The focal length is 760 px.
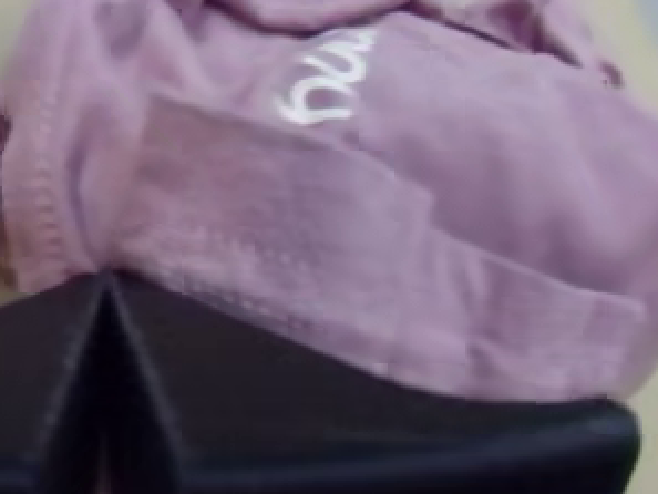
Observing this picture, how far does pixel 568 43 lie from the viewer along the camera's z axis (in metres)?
0.25

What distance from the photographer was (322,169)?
12.5cm

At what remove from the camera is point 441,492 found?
0.147 feet

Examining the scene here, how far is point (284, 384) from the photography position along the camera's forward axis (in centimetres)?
6.2

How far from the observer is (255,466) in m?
0.04

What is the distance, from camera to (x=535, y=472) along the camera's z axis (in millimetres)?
47

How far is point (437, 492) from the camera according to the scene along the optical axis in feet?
0.15

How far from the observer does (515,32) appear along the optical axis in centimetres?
25.2

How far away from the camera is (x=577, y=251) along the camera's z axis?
0.536 feet
